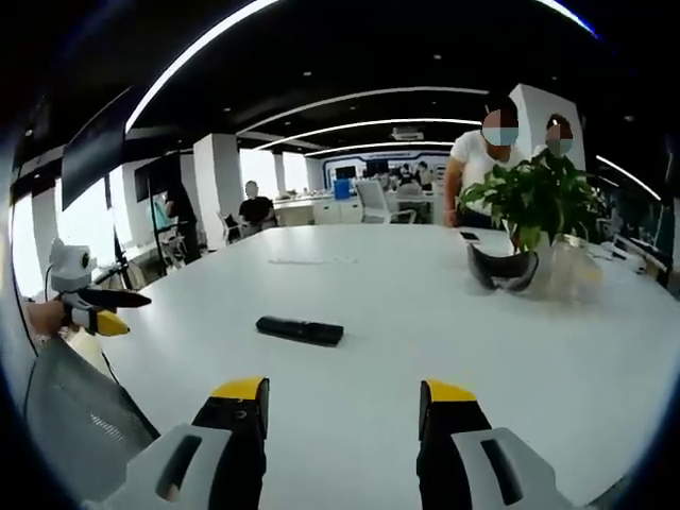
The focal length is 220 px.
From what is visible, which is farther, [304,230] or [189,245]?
[189,245]

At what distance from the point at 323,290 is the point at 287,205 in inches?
120.57

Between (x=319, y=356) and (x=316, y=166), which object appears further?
(x=316, y=166)

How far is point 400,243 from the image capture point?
2.560ft

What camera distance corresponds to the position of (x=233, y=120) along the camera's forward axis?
2.948 meters

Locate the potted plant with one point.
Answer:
(537, 202)

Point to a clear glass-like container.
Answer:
(574,275)

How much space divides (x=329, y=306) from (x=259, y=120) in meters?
4.268

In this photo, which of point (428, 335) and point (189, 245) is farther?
point (189, 245)

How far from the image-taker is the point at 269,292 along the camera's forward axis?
1.656 ft

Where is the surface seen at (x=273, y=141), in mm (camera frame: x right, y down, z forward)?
(-1621, -3176, 4606)

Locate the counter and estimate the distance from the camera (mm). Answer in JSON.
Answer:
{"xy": [510, 351], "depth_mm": 241}

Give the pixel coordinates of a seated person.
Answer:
(252, 207)

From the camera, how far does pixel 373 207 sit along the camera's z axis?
2223 mm

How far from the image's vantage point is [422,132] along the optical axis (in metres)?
4.608

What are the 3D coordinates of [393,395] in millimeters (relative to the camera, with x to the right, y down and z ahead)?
(60, 140, 222)

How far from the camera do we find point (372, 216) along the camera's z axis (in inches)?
88.63

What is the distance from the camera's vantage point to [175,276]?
2.258 feet

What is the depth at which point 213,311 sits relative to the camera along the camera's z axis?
17.16 inches

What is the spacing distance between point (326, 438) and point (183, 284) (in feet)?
2.218

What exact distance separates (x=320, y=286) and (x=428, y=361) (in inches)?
12.15

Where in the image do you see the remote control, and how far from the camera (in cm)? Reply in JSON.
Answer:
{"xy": [300, 330], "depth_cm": 33.7}
